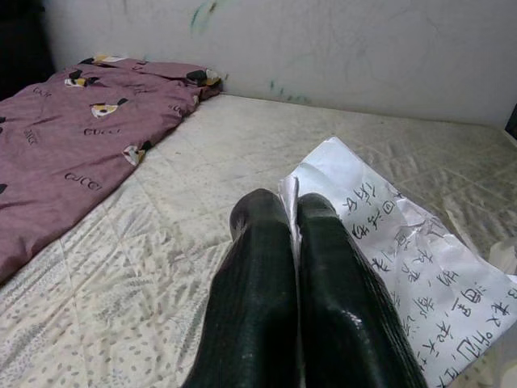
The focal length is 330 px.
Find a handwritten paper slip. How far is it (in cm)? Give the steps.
Pixel: (455, 302)
Endpoints: (305, 158), (485, 349)
Span in the image = sqrt((485 - 305)**2 + (349 - 158)**2) = 262 px
Physical span ~ 8.3 cm
Depth = focal length * physical span / span in the image = 330 * 8.3 / 262 = 10.5 cm
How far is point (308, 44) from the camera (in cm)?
116.1
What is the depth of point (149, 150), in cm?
91.2
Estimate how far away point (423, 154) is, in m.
0.959
